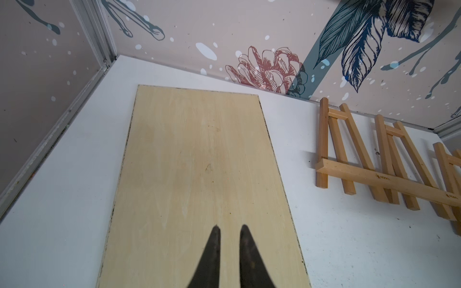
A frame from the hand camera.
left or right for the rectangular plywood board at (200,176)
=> Going by the photo, left.
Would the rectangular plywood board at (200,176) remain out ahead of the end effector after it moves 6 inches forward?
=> yes
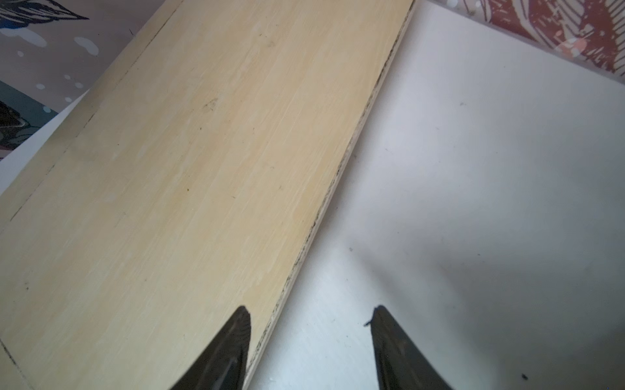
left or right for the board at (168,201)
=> Going by the photo, left.
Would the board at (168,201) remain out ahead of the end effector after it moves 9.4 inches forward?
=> no
